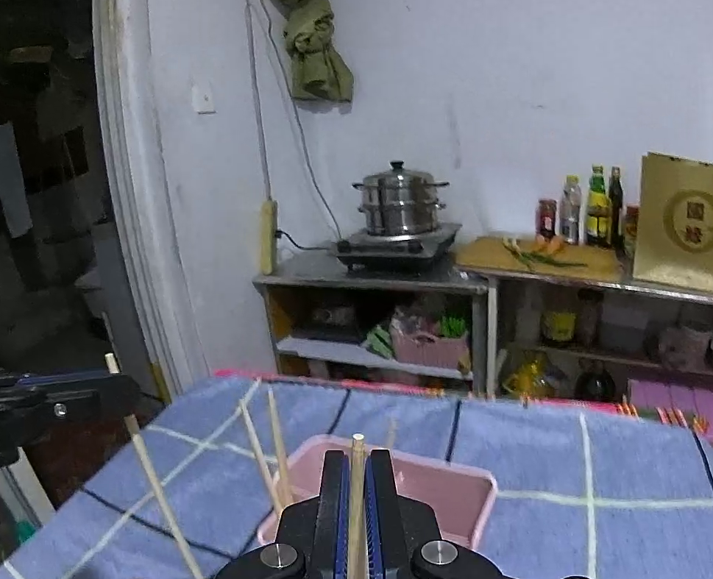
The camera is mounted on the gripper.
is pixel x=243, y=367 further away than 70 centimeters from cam yes
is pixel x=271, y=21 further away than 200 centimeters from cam no
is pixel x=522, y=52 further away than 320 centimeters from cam no
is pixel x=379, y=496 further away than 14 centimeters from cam no
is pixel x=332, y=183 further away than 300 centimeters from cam no
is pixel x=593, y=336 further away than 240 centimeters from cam no
